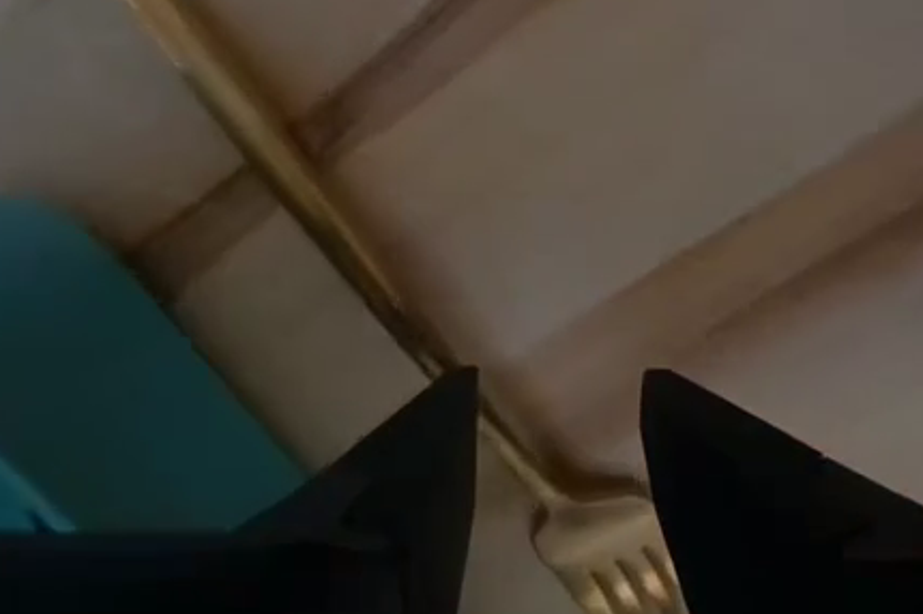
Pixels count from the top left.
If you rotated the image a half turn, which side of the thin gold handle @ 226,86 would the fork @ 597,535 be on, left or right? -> Left
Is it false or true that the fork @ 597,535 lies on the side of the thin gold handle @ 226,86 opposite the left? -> True
